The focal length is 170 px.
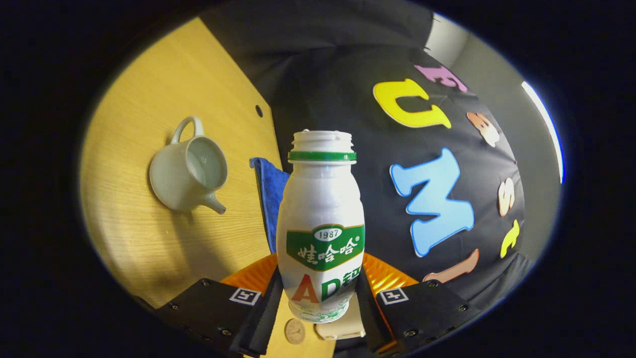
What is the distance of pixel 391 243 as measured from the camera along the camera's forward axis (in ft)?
1.391

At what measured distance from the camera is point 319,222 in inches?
2.95

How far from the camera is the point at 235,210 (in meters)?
0.258

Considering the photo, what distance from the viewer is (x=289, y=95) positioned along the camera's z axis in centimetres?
58.2

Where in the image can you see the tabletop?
(146, 99)

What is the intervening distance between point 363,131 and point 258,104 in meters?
0.413

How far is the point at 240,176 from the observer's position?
1.023 feet

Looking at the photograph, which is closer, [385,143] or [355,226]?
[355,226]

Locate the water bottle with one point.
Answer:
(322, 220)

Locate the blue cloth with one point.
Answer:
[270,197]

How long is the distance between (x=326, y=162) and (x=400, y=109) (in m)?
0.609

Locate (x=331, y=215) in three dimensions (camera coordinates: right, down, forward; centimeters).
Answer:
(0.7, 2.0, 7.6)

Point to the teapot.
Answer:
[189,174]

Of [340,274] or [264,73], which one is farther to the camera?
[264,73]

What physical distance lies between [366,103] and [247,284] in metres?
0.667

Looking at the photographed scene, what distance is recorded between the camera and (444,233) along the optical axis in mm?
389

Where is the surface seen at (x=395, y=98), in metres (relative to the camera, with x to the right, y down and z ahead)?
(0.316, -0.377, 0.522)

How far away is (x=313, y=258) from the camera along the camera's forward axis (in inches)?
2.95

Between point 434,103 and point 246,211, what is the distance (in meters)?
0.836

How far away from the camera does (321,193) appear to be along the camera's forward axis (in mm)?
79

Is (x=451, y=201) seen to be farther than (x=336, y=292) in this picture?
Yes
